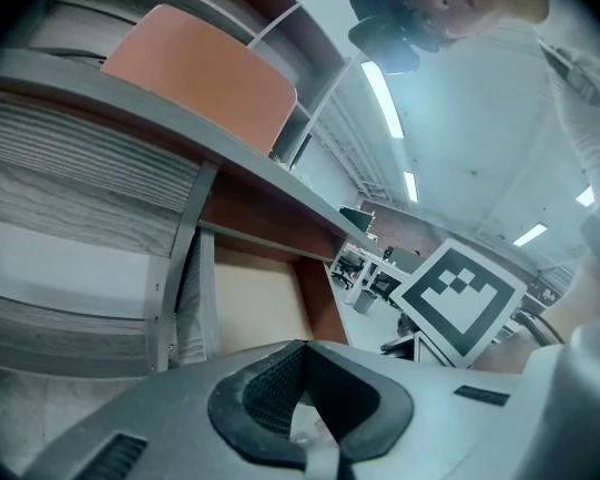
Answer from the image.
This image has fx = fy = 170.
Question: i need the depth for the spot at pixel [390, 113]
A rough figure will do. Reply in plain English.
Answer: Maybe 1.6m.

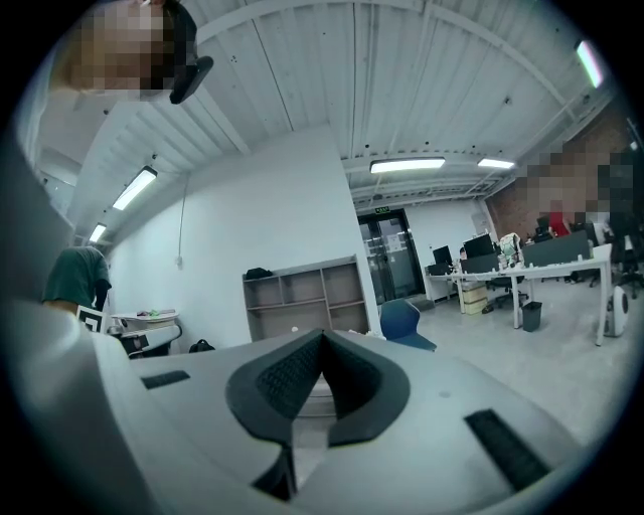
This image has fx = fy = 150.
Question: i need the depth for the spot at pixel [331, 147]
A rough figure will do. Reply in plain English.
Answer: Maybe 1.3m.

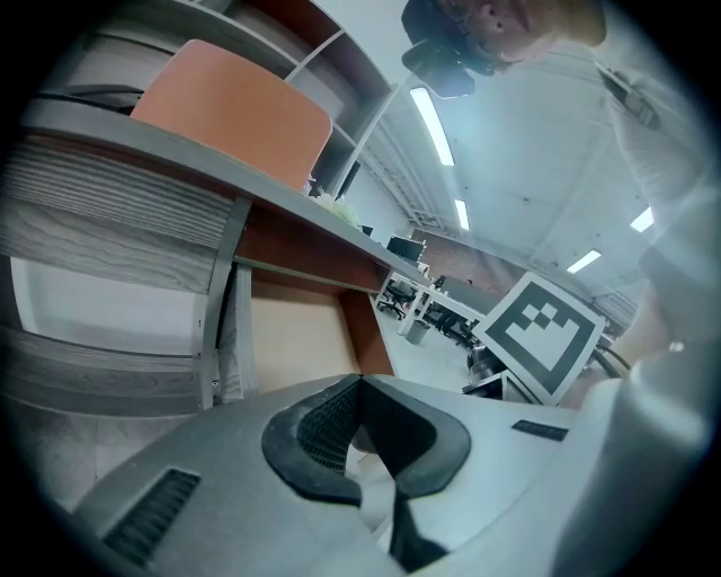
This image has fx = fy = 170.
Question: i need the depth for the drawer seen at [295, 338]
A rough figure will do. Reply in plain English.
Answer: Maybe 0.2m.

